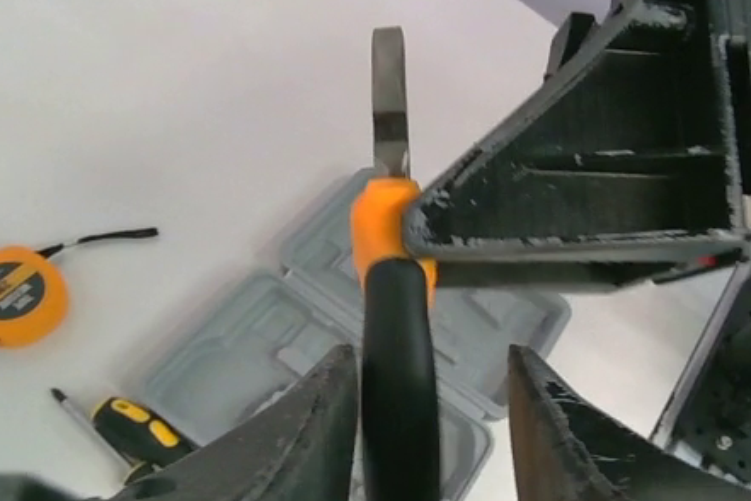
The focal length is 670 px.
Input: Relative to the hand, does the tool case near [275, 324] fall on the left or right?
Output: left
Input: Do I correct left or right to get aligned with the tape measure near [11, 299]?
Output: The tape measure near [11, 299]? left.
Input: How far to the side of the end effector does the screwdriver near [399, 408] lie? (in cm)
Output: 0.7cm left, more or less.
